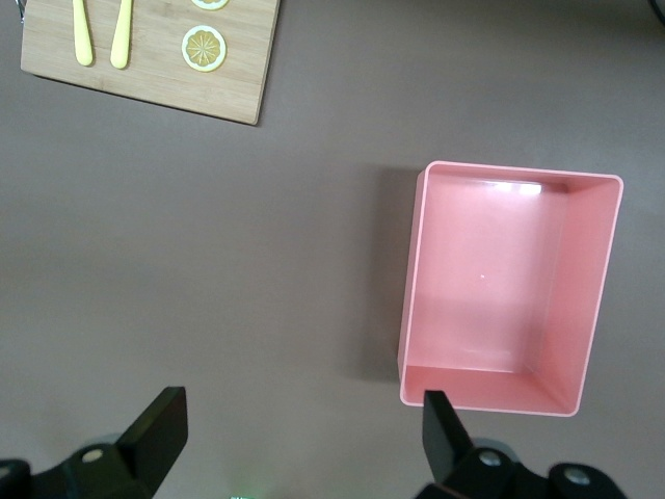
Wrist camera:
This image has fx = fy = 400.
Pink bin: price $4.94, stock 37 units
For this image, determine the depth of the bin located at [413, 282]. In centimetres, please.
Answer: About 51.0cm.
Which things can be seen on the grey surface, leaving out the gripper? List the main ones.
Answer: pink bin, board, two yellow utensils, citrus slices
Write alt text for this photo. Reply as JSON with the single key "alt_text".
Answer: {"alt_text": "An empty pink bin on a grey surface, with a wooden board holding yellow utensils and citrus slices at the upper left and black gripper fingers at the bottom."}
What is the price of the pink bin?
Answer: $4.94
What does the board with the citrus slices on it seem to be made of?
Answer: It seems to be made of light-coloured wood.
Camera-to-board located at [240, 62] range (centimetres)?
Answer: About 54.7cm.
